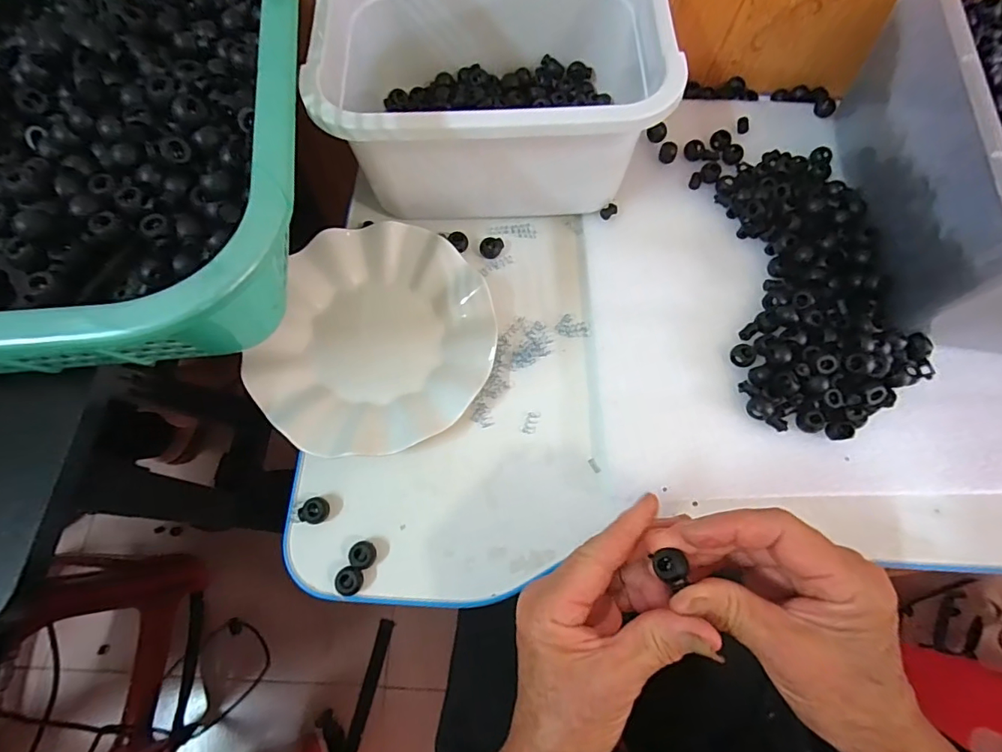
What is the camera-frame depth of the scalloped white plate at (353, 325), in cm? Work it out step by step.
Edge pixels: (243, 353), (496, 351)
Physical size across the line of sight: about 19.3 cm
Size in pixels = sqrt((496 - 243)^2 + (353 - 351)^2) = 253 px
Focal length: about 480 px
Depth = focal length * physical size / size in pixels = 480 * 19.3 / 253 = 36.6 cm
